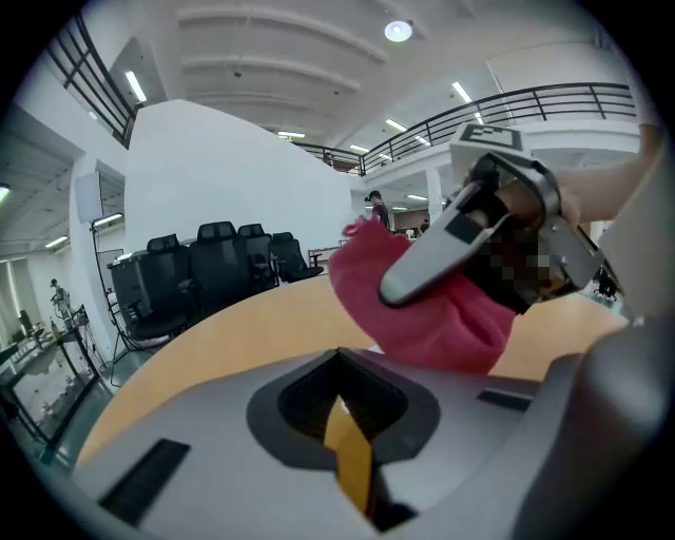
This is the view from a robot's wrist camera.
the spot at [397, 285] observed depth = 0.10 metres
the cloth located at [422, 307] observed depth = 0.09 metres
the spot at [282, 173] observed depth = 2.50 metres
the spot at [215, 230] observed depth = 1.23 metres
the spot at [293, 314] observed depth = 0.34 metres
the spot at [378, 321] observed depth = 0.10 metres
